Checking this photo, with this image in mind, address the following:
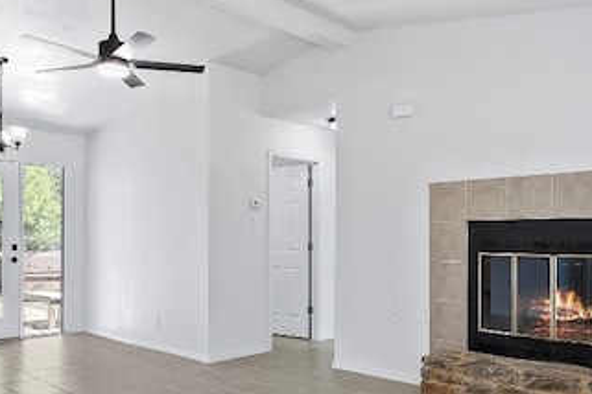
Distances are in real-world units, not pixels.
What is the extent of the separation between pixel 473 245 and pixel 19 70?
4.49m

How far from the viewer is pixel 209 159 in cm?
615

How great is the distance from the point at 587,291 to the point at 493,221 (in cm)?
86

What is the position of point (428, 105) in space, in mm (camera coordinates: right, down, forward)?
(1138, -776, 5262)

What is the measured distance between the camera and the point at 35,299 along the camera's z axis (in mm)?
8273

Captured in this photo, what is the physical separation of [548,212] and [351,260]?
1838mm

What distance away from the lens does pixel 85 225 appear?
316 inches

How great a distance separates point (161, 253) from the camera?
668cm

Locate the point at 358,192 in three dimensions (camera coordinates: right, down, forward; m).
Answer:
(0.59, -0.04, 5.69)

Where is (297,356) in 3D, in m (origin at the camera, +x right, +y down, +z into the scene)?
(0.02, 1.72, 6.39)

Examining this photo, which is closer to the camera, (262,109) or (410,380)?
(410,380)

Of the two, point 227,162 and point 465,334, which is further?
point 227,162

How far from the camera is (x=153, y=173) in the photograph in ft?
22.6

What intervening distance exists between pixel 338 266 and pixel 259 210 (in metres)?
1.30

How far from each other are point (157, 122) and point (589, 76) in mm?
4406

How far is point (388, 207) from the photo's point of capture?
5475 mm

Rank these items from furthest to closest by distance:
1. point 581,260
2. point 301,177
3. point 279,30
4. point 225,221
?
1. point 301,177
2. point 225,221
3. point 279,30
4. point 581,260

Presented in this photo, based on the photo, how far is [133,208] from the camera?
719 cm

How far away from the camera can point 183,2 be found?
4.81 m

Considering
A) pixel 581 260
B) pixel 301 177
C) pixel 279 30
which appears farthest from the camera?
pixel 301 177

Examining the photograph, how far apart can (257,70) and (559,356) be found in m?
4.06

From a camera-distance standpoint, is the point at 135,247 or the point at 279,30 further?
the point at 135,247

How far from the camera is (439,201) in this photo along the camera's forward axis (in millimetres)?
5118
